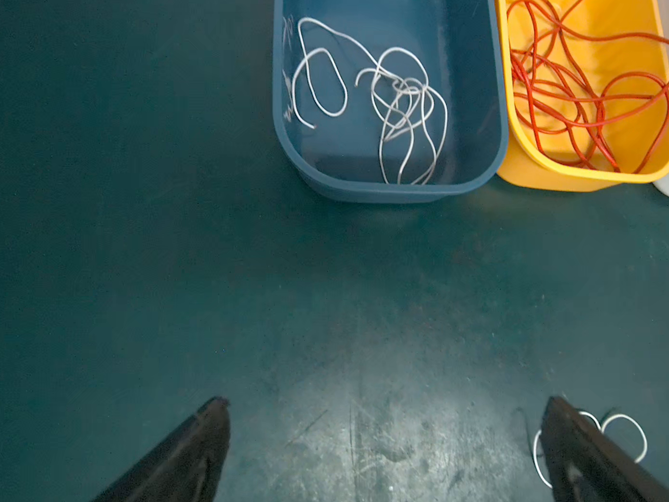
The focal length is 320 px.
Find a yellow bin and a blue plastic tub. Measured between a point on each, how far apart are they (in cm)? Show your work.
Yellow bin: at (617, 8), depth ≈ 32.8 cm
Blue plastic tub: at (419, 4), depth ≈ 31.5 cm
Gap across the image ≈ 20.3 cm
Depth gap = 32.8 - 31.5 = 1.3 cm
Straight-line distance = √(gap across the image² + depth gap²) = √(20.3² + 1.3²) = 20.3 cm
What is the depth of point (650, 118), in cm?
29.4
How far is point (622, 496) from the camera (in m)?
0.066
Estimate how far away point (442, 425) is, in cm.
25.2
